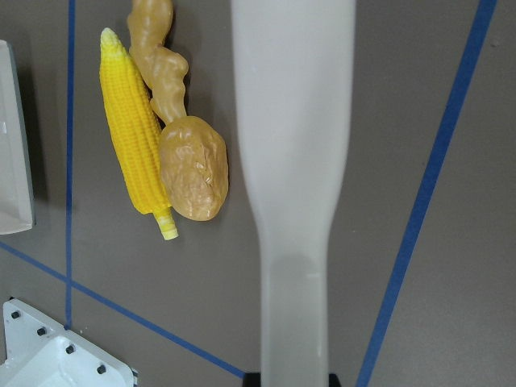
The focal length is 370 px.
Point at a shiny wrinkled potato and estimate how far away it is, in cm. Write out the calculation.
Position in the image: (192, 149)
Endpoints: (190, 116), (198, 220)
Size in pixels = √((198 - 190)² + (220 - 116)²) = 104 px
True size ≈ 9.3 cm
Depth = focal length · true size / size in pixels = 370 · 9.3 / 104 = 33.1 cm
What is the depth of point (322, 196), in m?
0.171
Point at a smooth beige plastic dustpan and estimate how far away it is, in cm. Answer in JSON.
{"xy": [17, 214], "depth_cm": 46.3}
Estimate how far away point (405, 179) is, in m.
0.288
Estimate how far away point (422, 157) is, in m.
0.279
